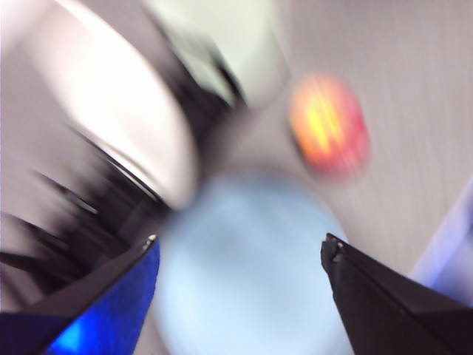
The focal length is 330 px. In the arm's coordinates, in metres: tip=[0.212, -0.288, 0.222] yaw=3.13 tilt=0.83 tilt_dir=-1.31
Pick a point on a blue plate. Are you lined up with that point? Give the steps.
Blue plate: pixel (244, 274)
Spot straight below the gripper: (308, 297)
Gap right in the image ~ -0.063 m
Gap up in the image ~ 0.023 m
Image right, in the arm's axes = (cos(yaw), sin(yaw)) = (cos(3.13), sin(3.13)) = (-1.000, 0.012)
Image up, in the arm's axes = (-sin(yaw), cos(yaw)) = (-0.012, -1.000)
Move = gap right * image right + gap up * image up = -0.063 * (-1.000, 0.012) + 0.023 * (-0.012, -1.000) = (0.063, -0.024) m
Goal = tip + move = (0.212, -0.288) + (0.063, -0.024) = (0.275, -0.312) m
Distance to move = sqrt(0.063**2 + (-0.024)**2) = 0.067 m
Lined up (within 0.02 m)? 0.067 >= 0.02, so no
